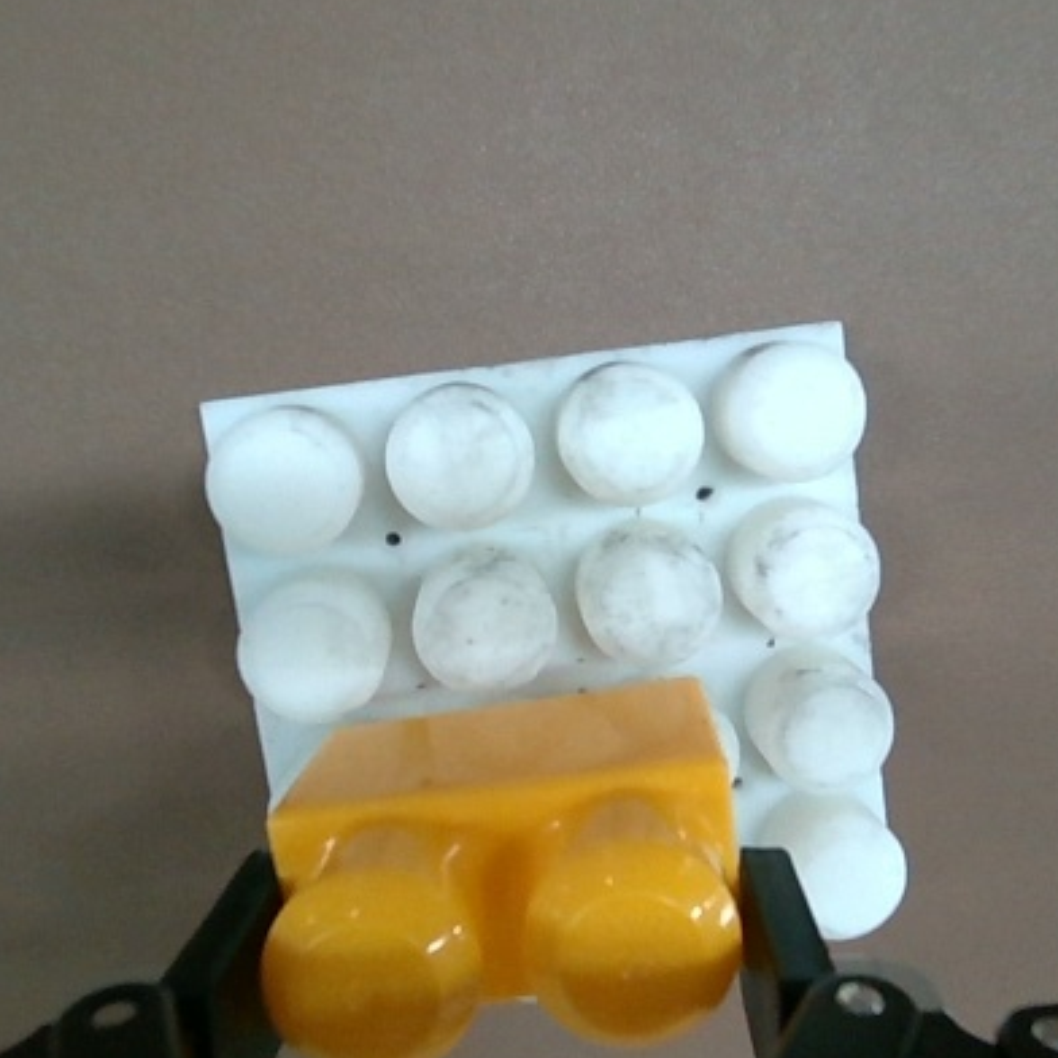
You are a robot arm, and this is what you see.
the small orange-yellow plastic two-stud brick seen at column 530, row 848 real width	5.8 centimeters
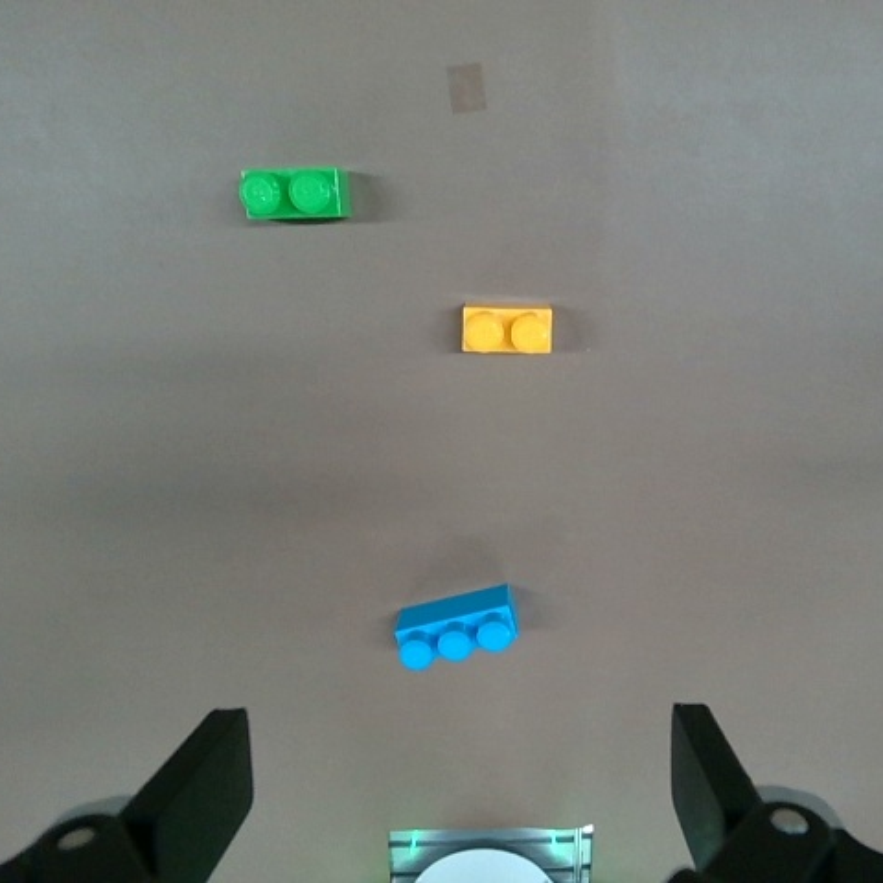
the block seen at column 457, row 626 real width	5.2 centimeters
